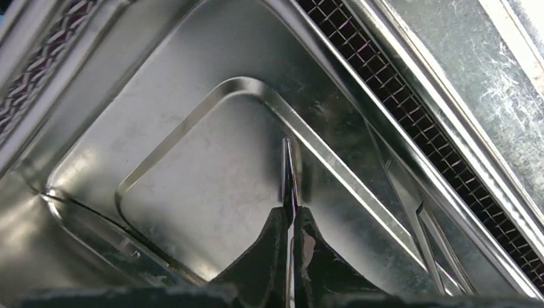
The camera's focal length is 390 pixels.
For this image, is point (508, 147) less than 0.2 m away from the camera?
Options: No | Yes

Yes

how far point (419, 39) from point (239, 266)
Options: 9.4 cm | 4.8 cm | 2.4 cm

9.4 cm

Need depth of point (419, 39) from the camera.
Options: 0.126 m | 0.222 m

0.126 m

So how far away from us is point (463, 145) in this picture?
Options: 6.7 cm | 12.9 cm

12.9 cm

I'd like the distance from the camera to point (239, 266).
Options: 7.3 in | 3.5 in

3.5 in

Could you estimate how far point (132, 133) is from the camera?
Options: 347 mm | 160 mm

160 mm

